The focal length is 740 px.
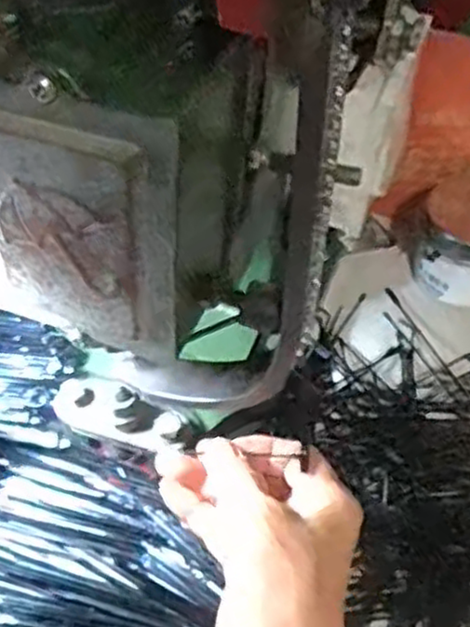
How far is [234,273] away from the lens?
12.73 inches

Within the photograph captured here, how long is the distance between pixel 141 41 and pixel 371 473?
29.0 cm

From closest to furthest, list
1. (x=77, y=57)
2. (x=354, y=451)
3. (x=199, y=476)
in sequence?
1. (x=77, y=57)
2. (x=199, y=476)
3. (x=354, y=451)

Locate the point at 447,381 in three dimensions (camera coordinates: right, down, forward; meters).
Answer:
(0.131, 0.044, 0.488)

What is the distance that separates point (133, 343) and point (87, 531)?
0.527 feet

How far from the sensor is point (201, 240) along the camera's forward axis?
305 mm

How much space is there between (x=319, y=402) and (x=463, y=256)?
0.13 meters

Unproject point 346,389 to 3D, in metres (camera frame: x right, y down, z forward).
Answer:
(0.069, 0.049, 0.479)

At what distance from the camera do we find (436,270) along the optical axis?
523mm

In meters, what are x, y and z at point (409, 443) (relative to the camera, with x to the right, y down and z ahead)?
(0.101, 0.077, 0.449)

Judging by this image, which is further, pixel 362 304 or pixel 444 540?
pixel 362 304

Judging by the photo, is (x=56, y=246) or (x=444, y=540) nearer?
(x=56, y=246)

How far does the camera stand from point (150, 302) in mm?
278

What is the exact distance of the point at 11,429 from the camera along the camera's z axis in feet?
1.41

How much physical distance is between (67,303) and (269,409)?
0.20m

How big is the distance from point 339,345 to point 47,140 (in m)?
0.31

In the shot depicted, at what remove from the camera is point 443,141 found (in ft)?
1.70

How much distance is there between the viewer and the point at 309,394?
1.567 ft

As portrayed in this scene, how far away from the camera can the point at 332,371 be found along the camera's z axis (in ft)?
1.60

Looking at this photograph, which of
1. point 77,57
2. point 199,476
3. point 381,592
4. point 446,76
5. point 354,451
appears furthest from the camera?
point 446,76

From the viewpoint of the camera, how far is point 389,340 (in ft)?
1.68

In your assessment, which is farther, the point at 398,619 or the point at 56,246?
the point at 398,619

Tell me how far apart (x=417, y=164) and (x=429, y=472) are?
220 mm
